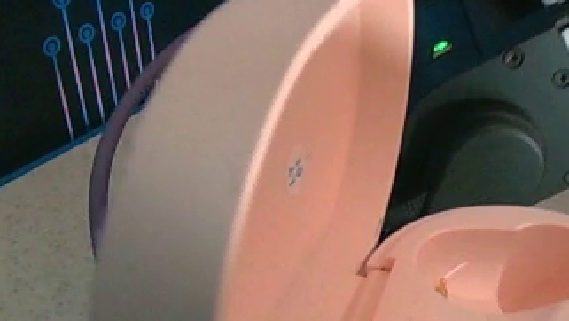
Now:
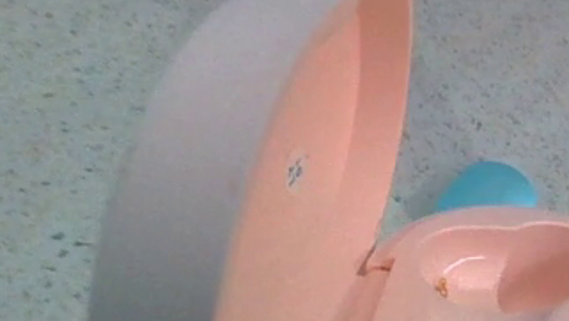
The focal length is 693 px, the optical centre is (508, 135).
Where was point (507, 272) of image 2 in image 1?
moved
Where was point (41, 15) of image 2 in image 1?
out of view
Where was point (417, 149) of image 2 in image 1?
out of view
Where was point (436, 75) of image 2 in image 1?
hidden
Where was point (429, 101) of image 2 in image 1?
hidden
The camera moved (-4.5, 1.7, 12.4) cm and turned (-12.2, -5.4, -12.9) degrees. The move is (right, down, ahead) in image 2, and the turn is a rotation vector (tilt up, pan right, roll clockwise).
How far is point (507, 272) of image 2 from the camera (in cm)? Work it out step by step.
Match in image 1: it moved, so can't triangulate
Depth by eye ≈ 9.1 cm
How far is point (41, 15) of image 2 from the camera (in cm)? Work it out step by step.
Match in image 1: out of view, so can't triangulate
Depth by eye ≈ 36.3 cm
